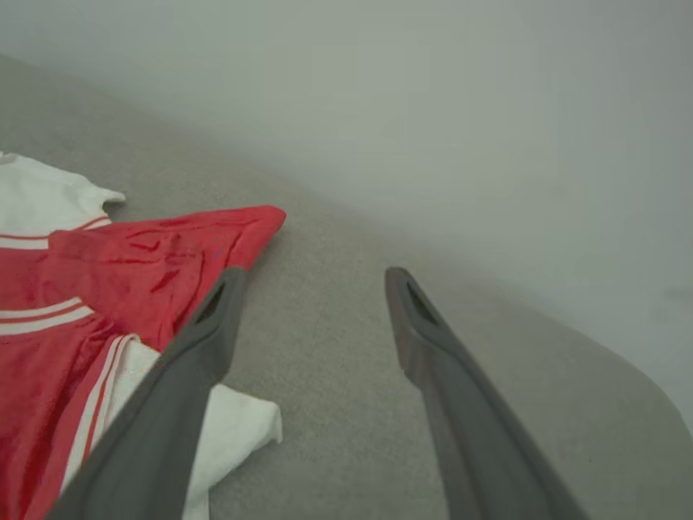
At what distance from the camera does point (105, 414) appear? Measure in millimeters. 164 millimeters.
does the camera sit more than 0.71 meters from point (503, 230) No.
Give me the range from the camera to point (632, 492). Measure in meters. 0.278 meters.
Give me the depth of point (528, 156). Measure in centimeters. 42.9 centimeters.
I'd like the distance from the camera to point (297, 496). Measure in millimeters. 204 millimeters.
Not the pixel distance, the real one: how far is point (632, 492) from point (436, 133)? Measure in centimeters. 39.1 centimeters.
